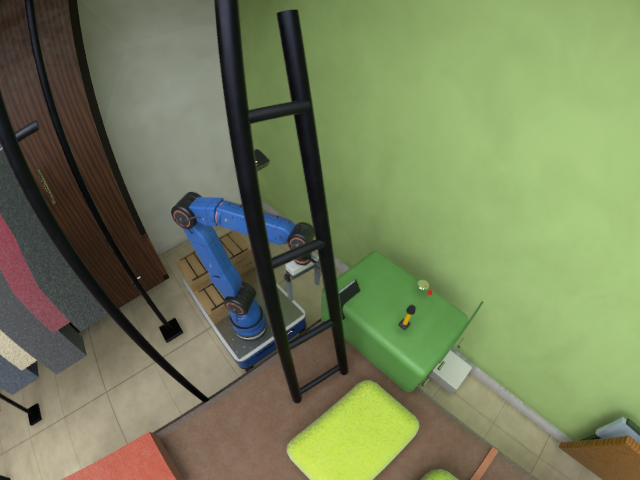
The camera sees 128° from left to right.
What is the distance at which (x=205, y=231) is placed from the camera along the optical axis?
1.140 m

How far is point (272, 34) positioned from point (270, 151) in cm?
101.5

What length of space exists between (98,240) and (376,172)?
6.110 feet

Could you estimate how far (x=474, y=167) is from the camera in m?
1.115

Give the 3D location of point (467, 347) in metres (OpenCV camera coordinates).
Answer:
(0.975, 0.711, 1.636)

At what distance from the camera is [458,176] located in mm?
1202

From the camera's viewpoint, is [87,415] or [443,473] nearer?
[443,473]

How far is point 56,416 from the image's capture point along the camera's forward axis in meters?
1.217

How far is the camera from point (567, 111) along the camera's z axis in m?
0.680

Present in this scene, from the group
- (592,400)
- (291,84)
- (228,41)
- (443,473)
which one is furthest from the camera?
(592,400)

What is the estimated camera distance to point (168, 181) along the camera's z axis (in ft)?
7.198

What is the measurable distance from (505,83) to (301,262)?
105.5 cm

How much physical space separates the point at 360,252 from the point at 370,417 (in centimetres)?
128.7

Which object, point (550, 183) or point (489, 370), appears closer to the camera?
point (550, 183)

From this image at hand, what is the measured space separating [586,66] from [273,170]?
2.366 metres

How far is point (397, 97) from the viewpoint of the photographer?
123.7 cm

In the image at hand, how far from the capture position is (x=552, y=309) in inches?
41.27

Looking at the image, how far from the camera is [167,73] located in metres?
1.682

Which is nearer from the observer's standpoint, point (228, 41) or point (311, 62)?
point (228, 41)

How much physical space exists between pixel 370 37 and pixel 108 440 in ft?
9.438

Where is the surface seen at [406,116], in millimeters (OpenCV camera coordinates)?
(418, -597, 1257)

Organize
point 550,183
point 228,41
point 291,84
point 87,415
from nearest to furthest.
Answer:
point 228,41 → point 291,84 → point 550,183 → point 87,415

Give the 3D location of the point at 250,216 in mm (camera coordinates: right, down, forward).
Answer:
(-146, -49, 589)
